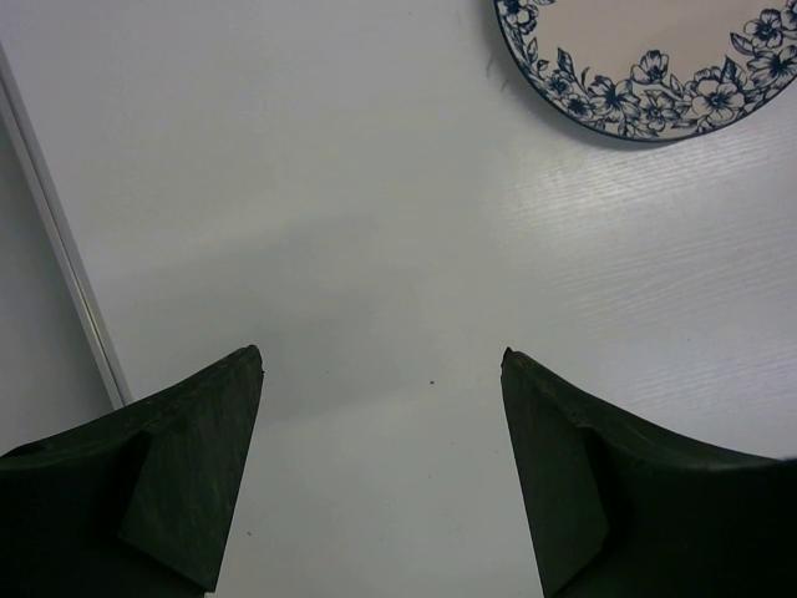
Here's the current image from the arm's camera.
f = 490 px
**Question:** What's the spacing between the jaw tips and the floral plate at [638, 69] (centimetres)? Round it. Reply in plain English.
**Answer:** The gap between the jaw tips and the floral plate is about 30 cm.

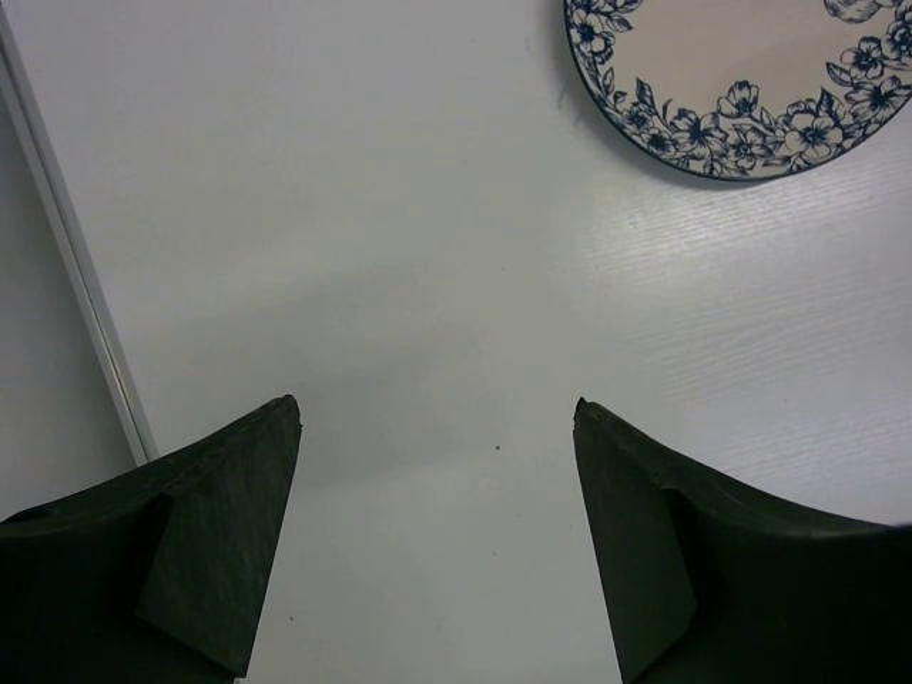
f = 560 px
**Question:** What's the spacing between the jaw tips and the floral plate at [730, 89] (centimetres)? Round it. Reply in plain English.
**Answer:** The gap between the jaw tips and the floral plate is about 31 cm.

